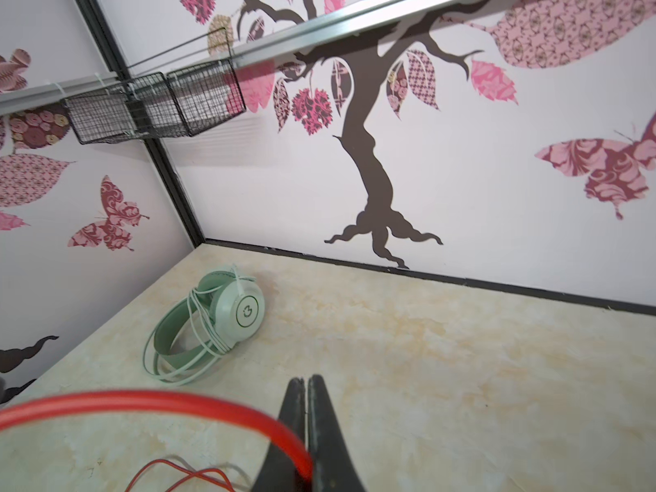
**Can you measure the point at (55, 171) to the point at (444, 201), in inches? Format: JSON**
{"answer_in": 31.5}

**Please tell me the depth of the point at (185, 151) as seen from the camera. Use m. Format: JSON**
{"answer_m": 0.704}

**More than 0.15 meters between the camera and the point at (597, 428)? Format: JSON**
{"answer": true}

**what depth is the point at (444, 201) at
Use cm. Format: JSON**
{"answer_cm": 51.1}

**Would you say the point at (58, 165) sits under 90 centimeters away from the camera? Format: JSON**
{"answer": true}

